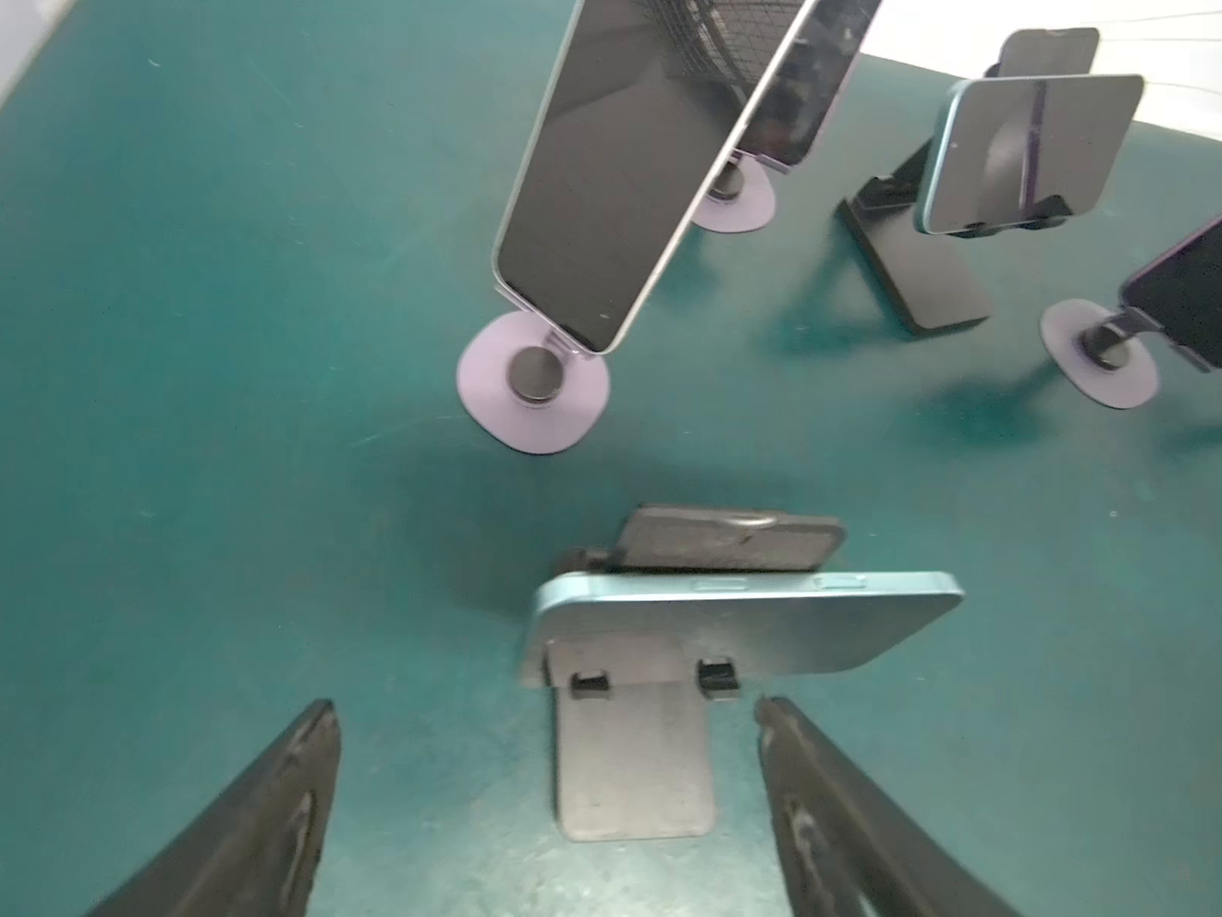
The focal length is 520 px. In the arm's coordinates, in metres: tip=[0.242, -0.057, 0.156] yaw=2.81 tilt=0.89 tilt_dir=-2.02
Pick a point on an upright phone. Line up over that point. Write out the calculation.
Upright phone: at (614, 199)
Going straight down, the gripper lands at: (493, 707)
Gap right in the picture ≈ 0.035 m
Gap up in the picture ≈ 0.171 m
Picture right, in the arm's axes = (cos(yaw), sin(yaw)) = (cos(2.81), sin(2.81)) = (-0.946, 0.326)
Picture up, in the arm's axes = (-sin(yaw), cos(yaw)) = (-0.326, -0.946)
Move = gap right × picture right + gap up × picture up = 0.035 × (-0.946, 0.326) + 0.171 × (-0.326, -0.946) = (-0.089, -0.150) m
Target = tip + move = (0.242, -0.057) + (-0.089, -0.150) = (0.153, -0.207) m
Length of the move = √((-0.089)² + (-0.150)²) = 0.174 m
Lined up before moving (within 0.02 m)? 0.174 ≥ 0.02, so no
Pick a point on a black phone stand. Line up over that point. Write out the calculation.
Black phone stand: at (632, 763)
Going straight down, the gripper lands at: (493, 707)
Gap right in the picture ≈ 0.062 m
Gap up in the picture ≈ -0.022 m
Picture right, in the arm's axes = (cos(yaw), sin(yaw)) = (cos(2.81), sin(2.81)) = (-0.946, 0.326)
Picture up, in the arm's axes = (-sin(yaw), cos(yaw)) = (-0.326, -0.946)
Move = gap right × picture right + gap up × picture up = 0.062 × (-0.946, 0.326) + (-0.022) × (-0.326, -0.946) = (-0.051, 0.041) m
Target = tip + move = (0.242, -0.057) + (-0.051, 0.041) = (0.191, -0.016) m
Length of the move = √((-0.051)² + 0.041²) = 0.065 m
Lined up before moving (within 0.02 m)? 0.065 ≥ 0.02, so no
